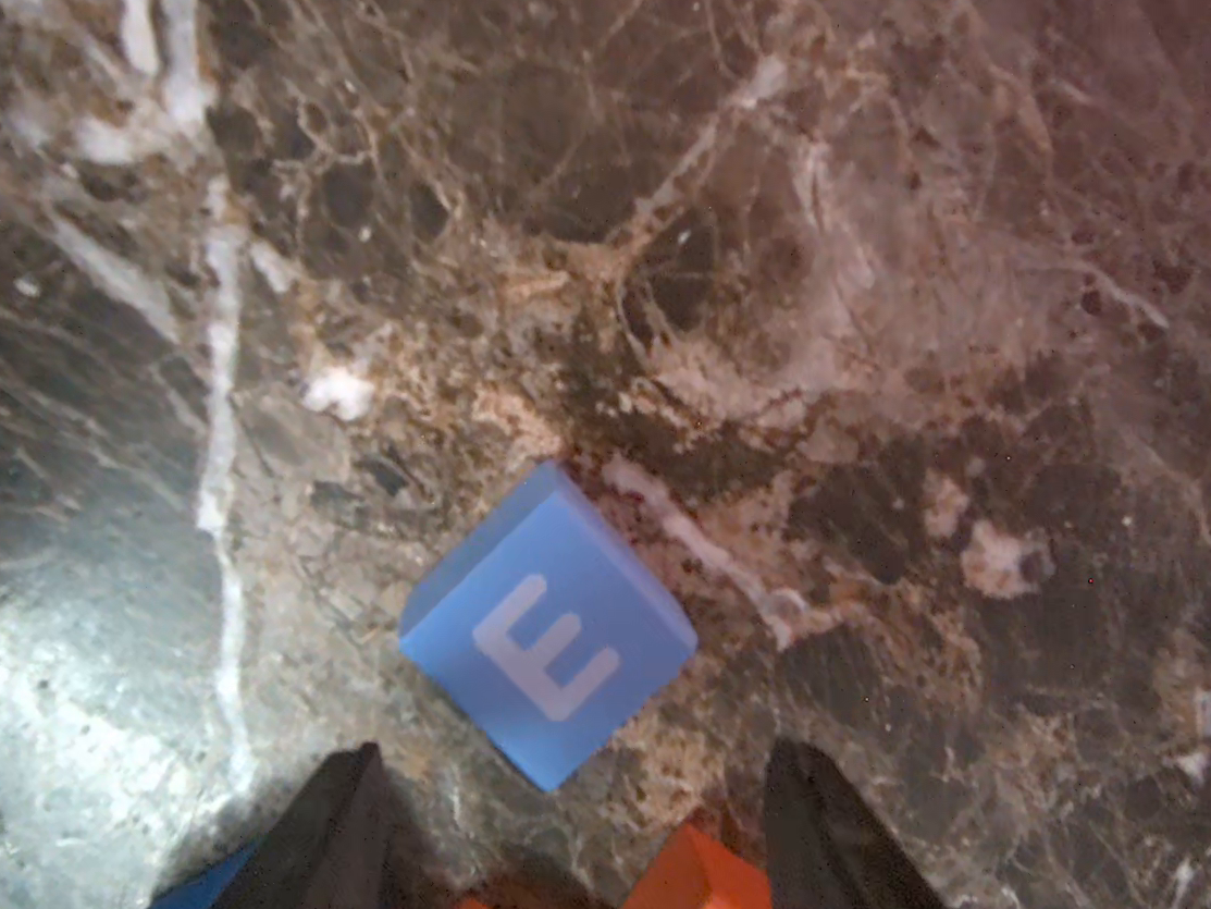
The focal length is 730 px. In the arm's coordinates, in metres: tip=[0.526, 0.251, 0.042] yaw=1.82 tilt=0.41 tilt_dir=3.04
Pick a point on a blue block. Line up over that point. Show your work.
Blue block: pixel (541, 621)
Where the gripper would land: (560, 763)
Offset right in the image ≈ -0.003 m
Offset up in the image ≈ 0.019 m
Image right, in the arm's axes = (cos(yaw), sin(yaw)) = (cos(1.82), sin(1.82)) = (-0.247, 0.969)
Image up, in the arm's axes = (-sin(yaw), cos(yaw)) = (-0.969, -0.247)
Move = offset right · image right + offset up · image up = -0.003 · (-0.247, 0.969) + 0.019 · (-0.969, -0.247) = (-0.018, -0.008) m
Goal = tip + move = (0.526, 0.251) + (-0.018, -0.008) = (0.508, 0.243) m
Distance to move = √((-0.018)² + (-0.008)²) = 0.01970 m
Lined up before the move (within 0.02 m)? 0.01970 < 0.02, so yes
